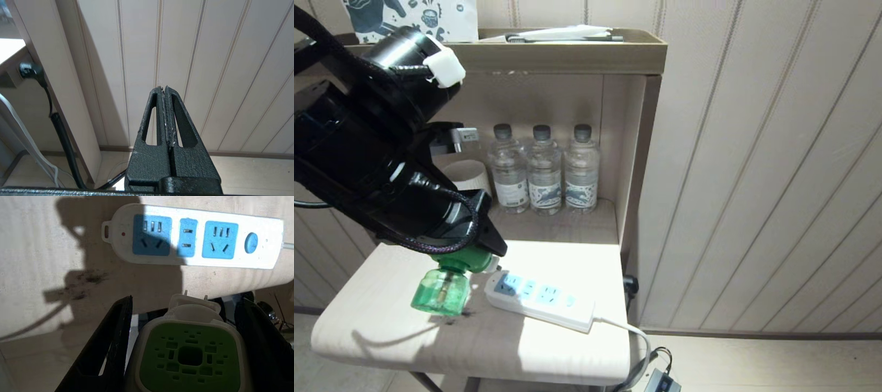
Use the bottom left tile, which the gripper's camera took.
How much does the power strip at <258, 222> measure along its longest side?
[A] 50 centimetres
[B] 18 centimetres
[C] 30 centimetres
[B]
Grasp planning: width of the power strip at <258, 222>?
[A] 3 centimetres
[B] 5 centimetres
[B]
